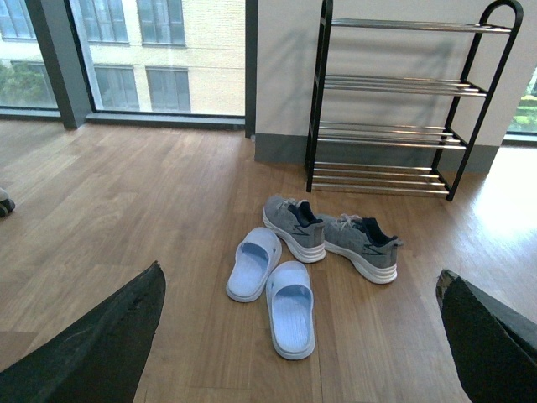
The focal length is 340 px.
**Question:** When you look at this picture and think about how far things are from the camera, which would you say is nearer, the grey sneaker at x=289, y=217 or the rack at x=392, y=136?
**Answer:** the grey sneaker

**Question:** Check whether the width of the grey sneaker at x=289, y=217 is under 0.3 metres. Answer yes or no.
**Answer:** yes

